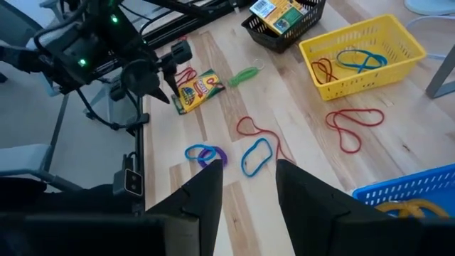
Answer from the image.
The small green coil at (243, 74) lies ahead of the gripper tips, along the gripper axis, by 42 centimetres.
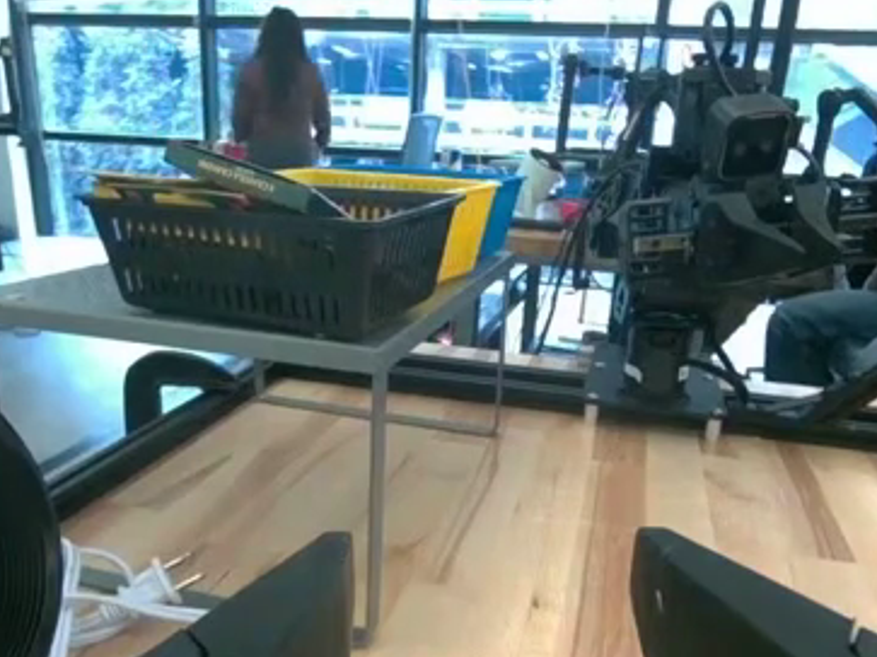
The black bin at (288, 235) lies ahead of the gripper tips, along the gripper axis, by 23 centimetres.
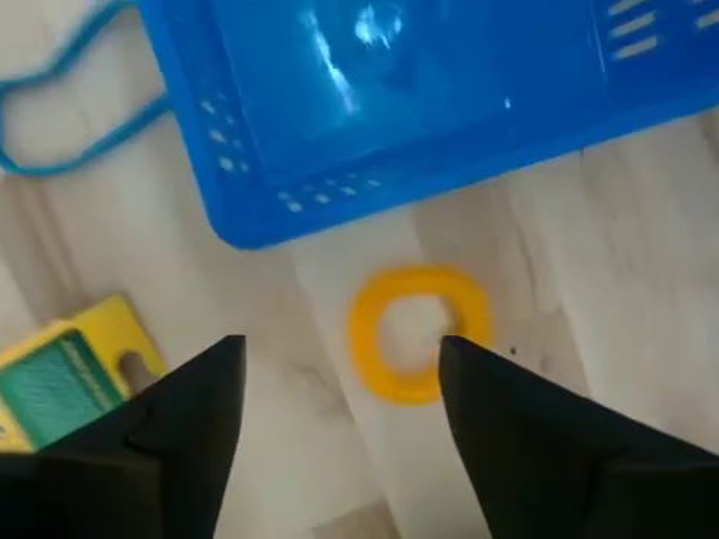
The packet at (27, 393) lies ahead of the gripper tips, along the gripper axis, by 3 centimetres.
